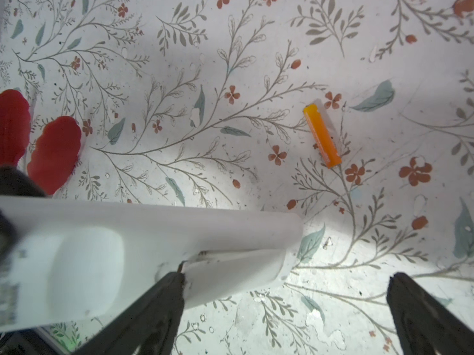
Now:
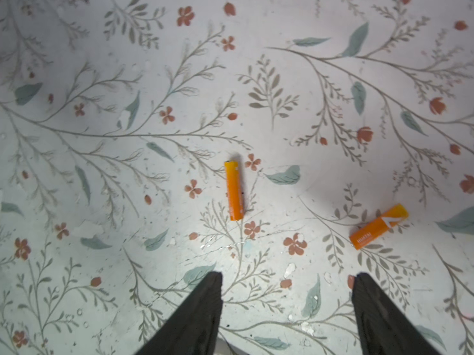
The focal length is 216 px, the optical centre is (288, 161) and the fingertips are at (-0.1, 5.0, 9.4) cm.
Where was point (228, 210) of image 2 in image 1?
[321, 163]
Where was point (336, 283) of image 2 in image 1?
out of view
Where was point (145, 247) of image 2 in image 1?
[246, 234]
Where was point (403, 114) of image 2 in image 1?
out of view
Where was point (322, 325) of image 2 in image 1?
out of view
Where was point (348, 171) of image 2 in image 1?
[457, 57]
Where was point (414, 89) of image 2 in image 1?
out of view
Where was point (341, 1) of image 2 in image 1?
out of view
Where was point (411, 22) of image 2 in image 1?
out of view
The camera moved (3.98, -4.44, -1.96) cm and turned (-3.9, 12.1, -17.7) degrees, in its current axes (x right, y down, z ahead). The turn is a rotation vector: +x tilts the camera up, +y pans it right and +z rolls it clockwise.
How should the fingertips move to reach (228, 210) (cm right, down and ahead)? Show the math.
In image 1: (321, 163)
Lens distortion: small
With the camera's turn undone = (321, 163) rotated by (3.9, -12.1, 17.7) degrees = (276, 151)
Shift in y = 151 - 210 = -59 px
Pixels from centre = 151 - 161 = -10 px
Depth = (focal length * move down - pixels from centre * move ahead) / shift = (216 * (-4.44) - (-10) * (-1.96)) / (-59) = (-959.04 - 19.6) / (-59) = -978.64 / (-59) = 16.6 cm
Right of the camera: about -4.6 cm
Down from the camera: about 3.6 cm
From the fingertips = (right, down, depth) - fingertips = (-4.6, 3.6, 16.6) - (-0.1, 5.0, 9.4) = (-4.5, -1.4, 7.2) cm
Between the fingers? no
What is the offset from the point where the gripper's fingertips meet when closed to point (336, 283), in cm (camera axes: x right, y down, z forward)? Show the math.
In image 1: out of view, so can't triangulate
Estimated depth: about 16.2 cm
Right of the camera: about 3.6 cm
Down from the camera: about 8.6 cm
From the fingertips = (right, down, depth) - fingertips = (3.6, 8.6, 16.2) - (-0.1, 5.0, 9.4) = (3.7, 3.6, 6.8) cm
Between the fingers? no
